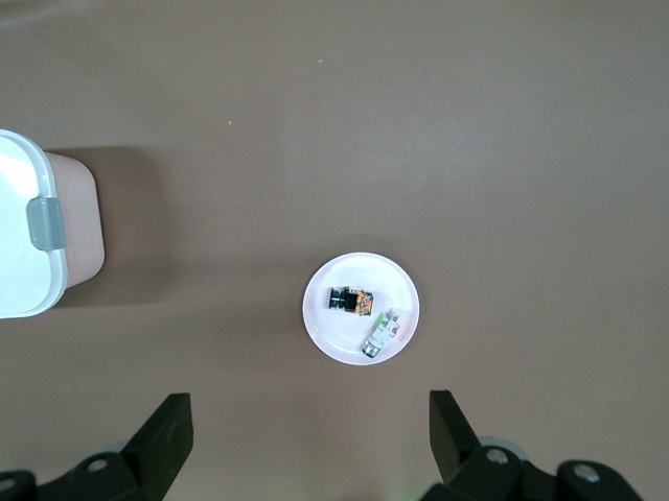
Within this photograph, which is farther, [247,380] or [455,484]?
[247,380]

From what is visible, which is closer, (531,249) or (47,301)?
(47,301)

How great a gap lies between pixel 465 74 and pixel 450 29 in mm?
68

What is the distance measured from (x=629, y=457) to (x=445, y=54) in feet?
2.37

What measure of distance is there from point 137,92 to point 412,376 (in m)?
0.63

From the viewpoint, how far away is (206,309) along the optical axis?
0.67 meters

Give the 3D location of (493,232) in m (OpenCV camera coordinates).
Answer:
(0.245, -0.031, 0.630)

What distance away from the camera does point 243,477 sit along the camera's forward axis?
0.71 metres

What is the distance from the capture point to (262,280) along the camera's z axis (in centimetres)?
65.6

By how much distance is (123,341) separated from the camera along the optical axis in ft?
2.23

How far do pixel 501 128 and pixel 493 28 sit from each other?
144mm

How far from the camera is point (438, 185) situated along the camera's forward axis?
0.62 m

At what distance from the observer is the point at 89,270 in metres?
0.61

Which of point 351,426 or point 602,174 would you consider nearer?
point 602,174

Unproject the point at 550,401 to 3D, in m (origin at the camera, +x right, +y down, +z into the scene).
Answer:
(0.354, 0.248, 0.665)

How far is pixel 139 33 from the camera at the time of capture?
60.9 centimetres

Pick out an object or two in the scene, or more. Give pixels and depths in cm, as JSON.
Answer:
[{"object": "pink plate", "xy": [335, 334], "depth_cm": 66.1}]

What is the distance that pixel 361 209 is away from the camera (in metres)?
0.63
